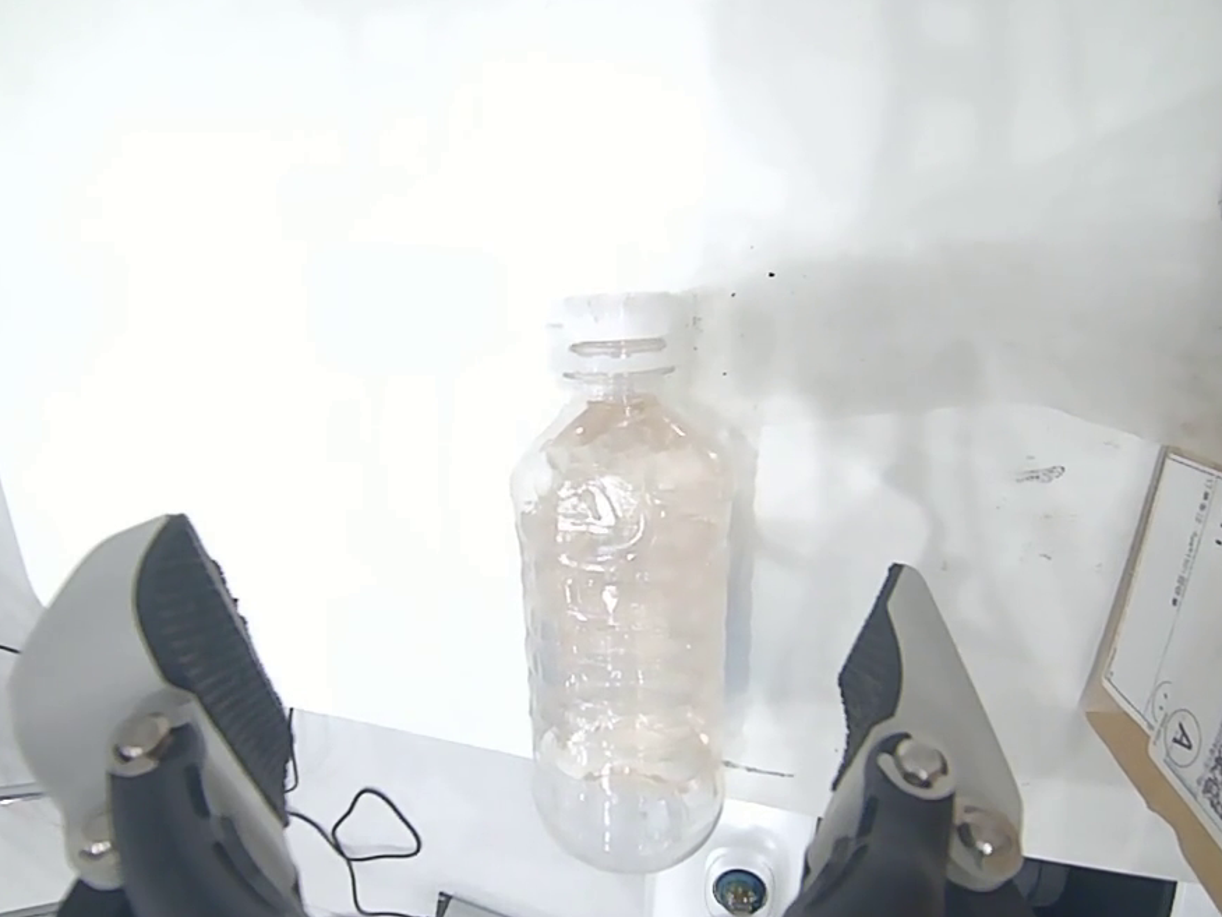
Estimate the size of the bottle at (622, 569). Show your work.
True size ≈ 18.7 cm
Edge pixels: (622, 295), (622, 870)
Apparent size = 870 - 295 = 575 px
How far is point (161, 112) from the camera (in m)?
0.227
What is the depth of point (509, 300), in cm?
22.0
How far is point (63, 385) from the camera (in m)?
0.283
